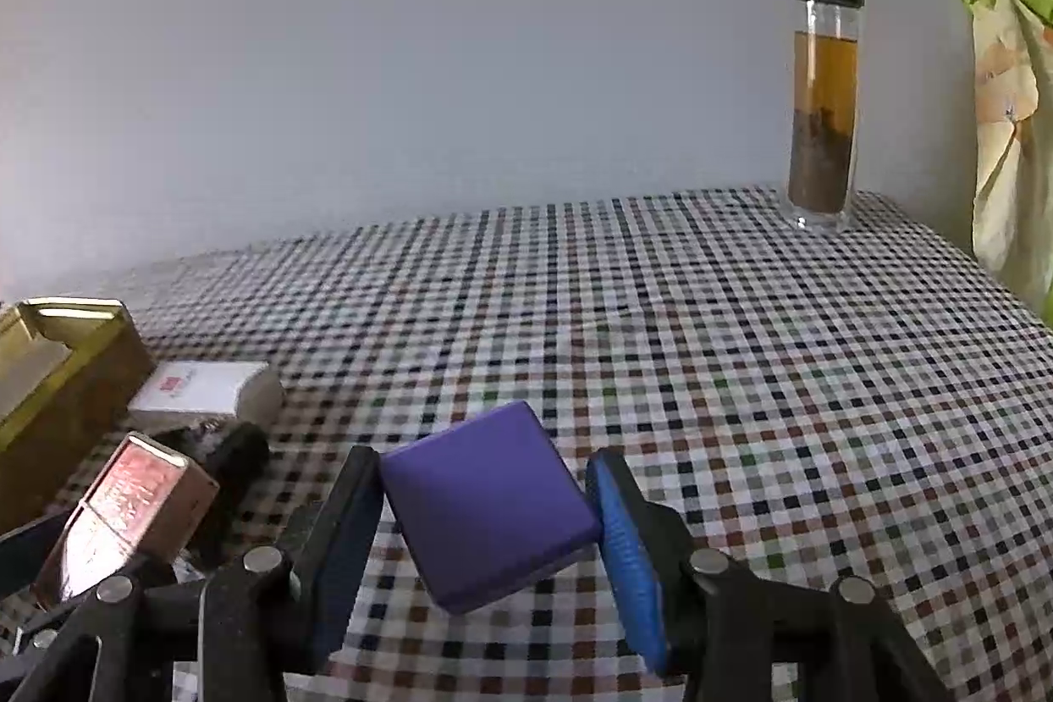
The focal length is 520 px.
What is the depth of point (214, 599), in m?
0.062
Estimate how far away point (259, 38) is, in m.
0.362
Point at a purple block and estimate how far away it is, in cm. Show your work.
Position in the image: (492, 511)
Endpoints: (406, 542), (568, 471)
Span in the image = sqrt((568 - 406)^2 + (542 - 471)^2) = 177 px
Real span: about 3.7 cm
Depth = focal length * real span / span in the image = 520 * 3.7 / 177 = 10.9 cm
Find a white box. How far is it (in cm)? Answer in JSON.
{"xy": [186, 393], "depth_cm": 22.5}
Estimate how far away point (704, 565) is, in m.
0.070
